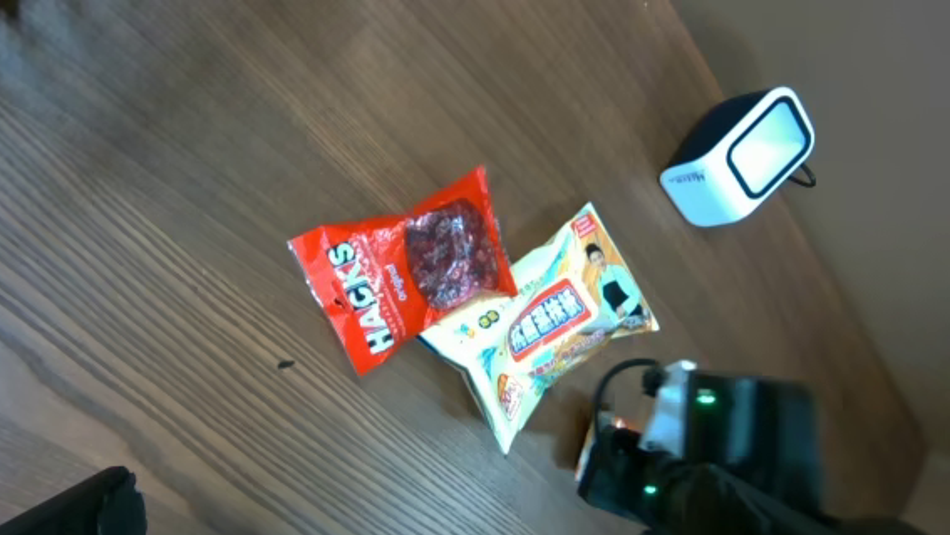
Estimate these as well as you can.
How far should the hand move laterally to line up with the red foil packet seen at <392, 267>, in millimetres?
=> Left: 17 mm.
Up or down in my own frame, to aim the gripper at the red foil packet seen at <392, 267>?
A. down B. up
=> A
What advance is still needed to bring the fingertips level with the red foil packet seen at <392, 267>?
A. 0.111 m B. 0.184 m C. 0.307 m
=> C
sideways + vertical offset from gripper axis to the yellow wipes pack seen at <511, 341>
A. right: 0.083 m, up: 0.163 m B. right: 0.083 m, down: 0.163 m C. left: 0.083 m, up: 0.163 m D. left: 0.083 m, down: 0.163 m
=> B
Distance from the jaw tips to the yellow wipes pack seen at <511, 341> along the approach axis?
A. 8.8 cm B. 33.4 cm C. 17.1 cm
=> B
